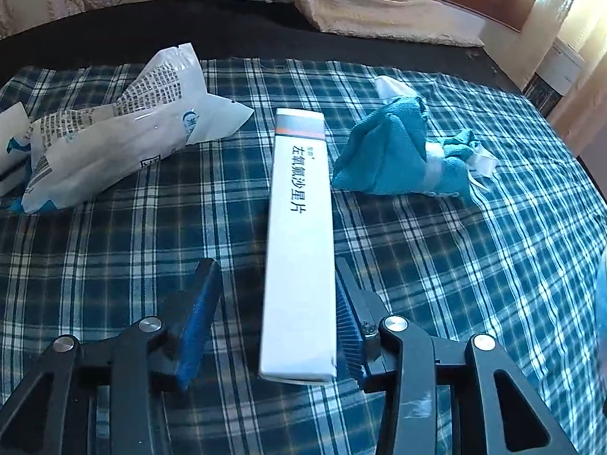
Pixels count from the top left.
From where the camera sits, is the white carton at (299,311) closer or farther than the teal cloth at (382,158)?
closer
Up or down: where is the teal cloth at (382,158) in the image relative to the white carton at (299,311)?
up
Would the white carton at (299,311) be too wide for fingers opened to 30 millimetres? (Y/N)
N
